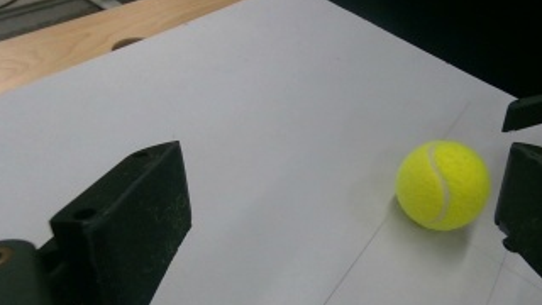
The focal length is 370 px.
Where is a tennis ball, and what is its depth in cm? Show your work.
Pixel: (442, 182)
Edge pixels: (397, 185), (490, 185)
Size in the image = 490 - 397 = 93 px
True size ≈ 6.4 cm
Distance from the camera = focal length * true size / size in the image = 370 * 6.4 / 93 = 25.5 cm
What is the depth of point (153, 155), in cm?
9.0
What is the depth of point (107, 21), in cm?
41.3
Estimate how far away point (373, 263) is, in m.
0.261
